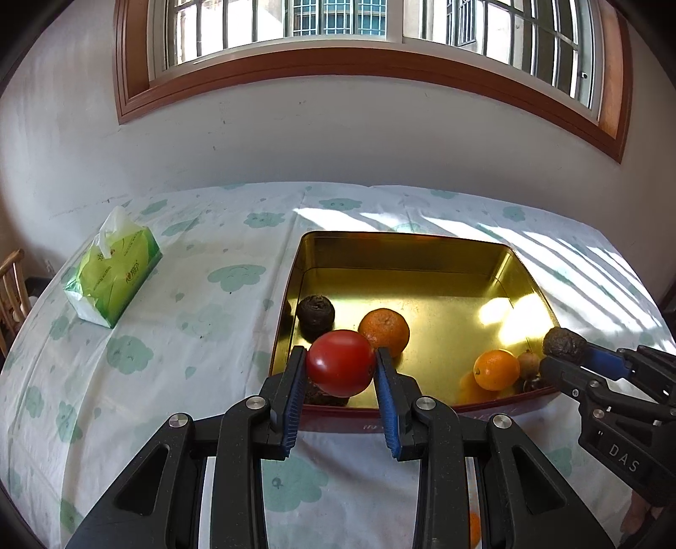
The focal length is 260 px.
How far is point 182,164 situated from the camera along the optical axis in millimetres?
558

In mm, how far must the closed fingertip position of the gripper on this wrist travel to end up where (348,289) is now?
141

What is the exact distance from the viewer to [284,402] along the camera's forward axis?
0.246ft

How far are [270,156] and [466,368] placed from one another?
1.927 ft

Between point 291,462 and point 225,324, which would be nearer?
point 291,462

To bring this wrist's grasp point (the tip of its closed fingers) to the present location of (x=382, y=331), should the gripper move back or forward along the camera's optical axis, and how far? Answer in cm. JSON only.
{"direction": "forward", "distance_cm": 6.4}

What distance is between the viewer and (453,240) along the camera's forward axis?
25.8 centimetres

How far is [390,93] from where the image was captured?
44.0 cm

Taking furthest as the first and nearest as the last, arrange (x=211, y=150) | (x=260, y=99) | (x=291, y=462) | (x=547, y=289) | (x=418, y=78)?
(x=211, y=150) → (x=260, y=99) → (x=418, y=78) → (x=547, y=289) → (x=291, y=462)

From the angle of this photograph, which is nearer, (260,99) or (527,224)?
(527,224)

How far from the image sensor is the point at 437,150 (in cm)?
51.3

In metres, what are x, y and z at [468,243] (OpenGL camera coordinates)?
(0.141, 0.046, -0.258)

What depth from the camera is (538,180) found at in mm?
513

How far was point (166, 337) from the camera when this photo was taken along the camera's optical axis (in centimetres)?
21.5

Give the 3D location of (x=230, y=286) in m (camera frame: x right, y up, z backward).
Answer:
(-0.120, -0.001, -0.268)

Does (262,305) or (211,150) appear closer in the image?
(262,305)

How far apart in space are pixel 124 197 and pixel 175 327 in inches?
29.85

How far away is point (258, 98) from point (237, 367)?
56.5cm

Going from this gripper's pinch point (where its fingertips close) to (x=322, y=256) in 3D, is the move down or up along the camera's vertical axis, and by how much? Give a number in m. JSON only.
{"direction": "up", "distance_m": 0.065}

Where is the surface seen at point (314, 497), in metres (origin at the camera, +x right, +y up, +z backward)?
(-0.017, -0.139, -0.129)

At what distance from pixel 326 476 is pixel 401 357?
116 millimetres

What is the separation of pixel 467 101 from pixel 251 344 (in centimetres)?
62.6

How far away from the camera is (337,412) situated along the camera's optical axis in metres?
0.132

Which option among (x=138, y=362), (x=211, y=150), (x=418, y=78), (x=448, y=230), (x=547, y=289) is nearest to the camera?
(x=138, y=362)

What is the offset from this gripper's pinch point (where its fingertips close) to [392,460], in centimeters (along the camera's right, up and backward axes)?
(3.6, -8.6, -1.8)

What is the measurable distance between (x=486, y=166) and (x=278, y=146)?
0.506 metres

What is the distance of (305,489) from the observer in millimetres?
133
